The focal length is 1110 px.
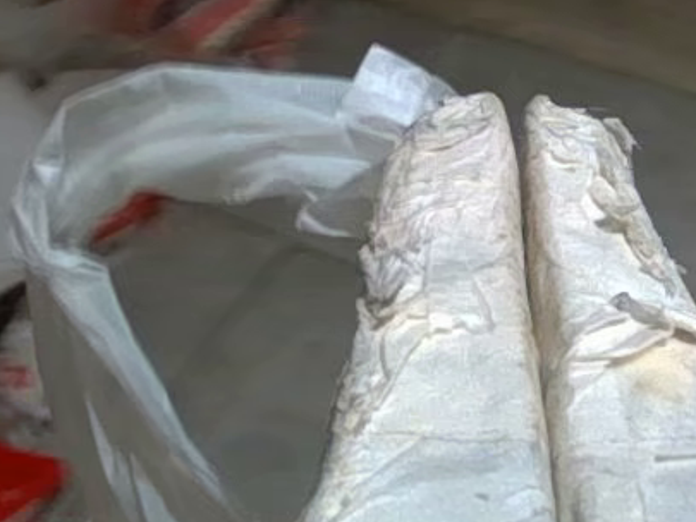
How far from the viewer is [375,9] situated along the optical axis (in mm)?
1294

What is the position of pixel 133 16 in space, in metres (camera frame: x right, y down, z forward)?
(-0.213, -0.242, 1.104)

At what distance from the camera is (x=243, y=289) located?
3.352 ft

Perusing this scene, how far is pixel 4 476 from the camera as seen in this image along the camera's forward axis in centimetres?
85.4

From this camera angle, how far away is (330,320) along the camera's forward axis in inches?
39.08

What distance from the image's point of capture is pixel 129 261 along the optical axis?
3.484ft

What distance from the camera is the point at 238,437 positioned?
3.008 ft

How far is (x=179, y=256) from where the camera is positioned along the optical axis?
1054mm

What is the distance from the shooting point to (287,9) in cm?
115.0

